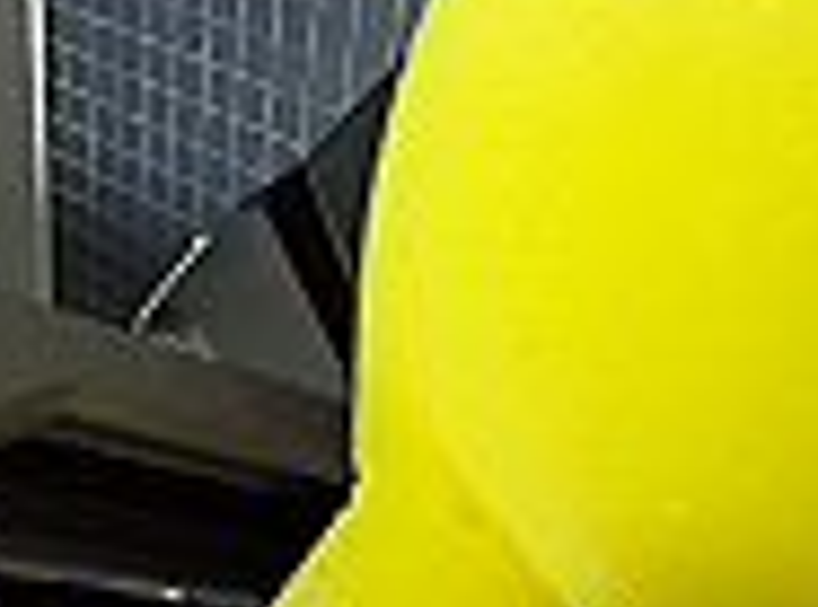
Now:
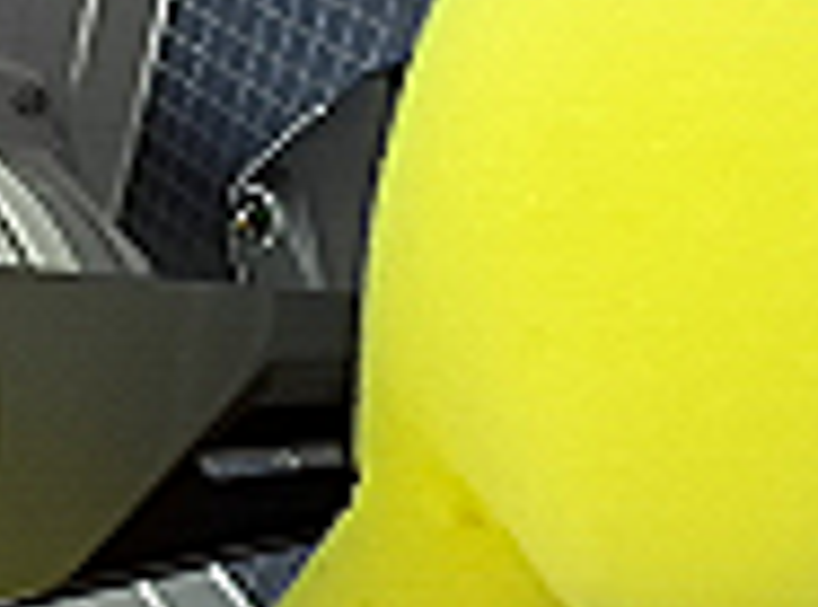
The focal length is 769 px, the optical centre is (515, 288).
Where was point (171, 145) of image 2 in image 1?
[84, 233]
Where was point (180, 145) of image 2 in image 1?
[94, 233]
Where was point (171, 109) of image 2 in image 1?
[75, 197]
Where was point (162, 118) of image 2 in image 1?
[69, 207]
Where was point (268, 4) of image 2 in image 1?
[145, 73]
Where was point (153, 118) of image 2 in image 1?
[60, 207]
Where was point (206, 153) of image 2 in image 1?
[125, 241]
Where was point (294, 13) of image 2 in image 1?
[174, 80]
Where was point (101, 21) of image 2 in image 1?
out of view
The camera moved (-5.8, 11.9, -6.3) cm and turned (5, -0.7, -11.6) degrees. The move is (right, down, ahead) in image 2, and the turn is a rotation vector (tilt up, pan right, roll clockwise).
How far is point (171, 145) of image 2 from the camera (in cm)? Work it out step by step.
Match in image 1: (84, 233)
Lens distortion: small
With the camera's turn undone = (84, 233) rotated by (-5, 0.7, 11.6) degrees = (112, 217)
Parallax in y = 217 - 145 = 72 px
Pixels from centre = 217 - 288 = -71 px
Depth = (focal length · move down - pixels from centre · move ahead) / parallax = (769 · 11.9 - (-71) · (-6.3)) / 72 = (9151.1 - 447.3) / 72 = 8703.8 / 72 = 120.9 cm
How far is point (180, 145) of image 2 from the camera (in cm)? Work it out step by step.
Match in image 1: (94, 233)
Lens distortion: small
With the camera's turn undone = (94, 233) rotated by (-5, 0.7, 11.6) degrees = (122, 218)
Parallax in y = 218 - 145 = 73 px
Pixels from centre = 218 - 288 = -70 px
Depth = (focal length · move down - pixels from centre · move ahead) / parallax = (769 · 11.9 - (-70) · (-6.3)) / 73 = (9151.1 - 441) / 73 = 8710.1 / 73 = 119.3 cm
